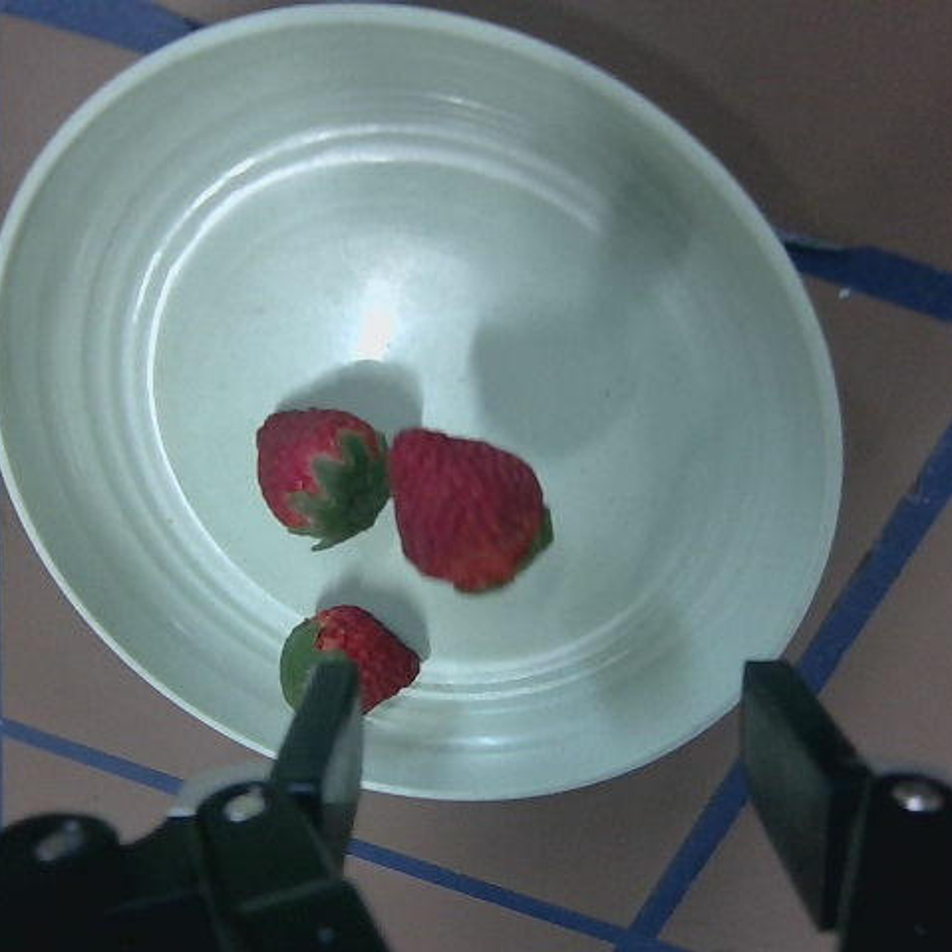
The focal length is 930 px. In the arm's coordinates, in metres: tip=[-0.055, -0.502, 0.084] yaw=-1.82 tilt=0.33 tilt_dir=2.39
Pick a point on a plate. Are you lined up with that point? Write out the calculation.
Plate: at (400, 217)
Where the gripper would land: (589, 486)
Offset right in the picture ≈ -0.042 m
Offset up in the picture ≈ 0.065 m
Picture right, in the arm's axes = (cos(yaw), sin(yaw)) = (cos(-1.82), sin(-1.82)) = (-0.247, -0.969)
Picture up, in the arm's axes = (-sin(yaw), cos(yaw)) = (0.969, -0.247)
Move = offset right · picture right + offset up · picture up = -0.042 · (-0.247, -0.969) + 0.065 · (0.969, -0.247) = (0.073, 0.025) m
Goal = tip + move = (-0.055, -0.502) + (0.073, 0.025) = (0.018, -0.477) m
Distance to move = √(0.073² + 0.025²) = 0.077 m
Lined up (within 0.02 m)? 0.077 ≥ 0.02, so no
